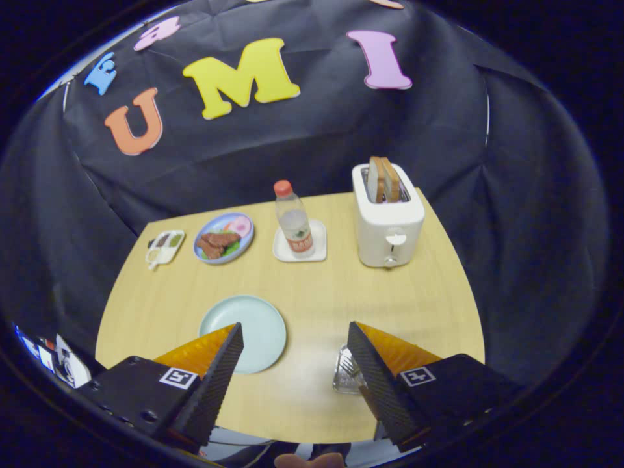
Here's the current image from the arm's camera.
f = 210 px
Of the point at (308, 124) and the point at (422, 275), the one with the larger depth is the point at (308, 124).
Of the point at (358, 171) and the point at (392, 190), the one with the larger depth is the point at (358, 171).
Of the point at (330, 232) and the point at (380, 302), the one with the larger depth is the point at (330, 232).
Looking through the camera, the point at (268, 207) is about seven hundred twenty-three millimetres away.
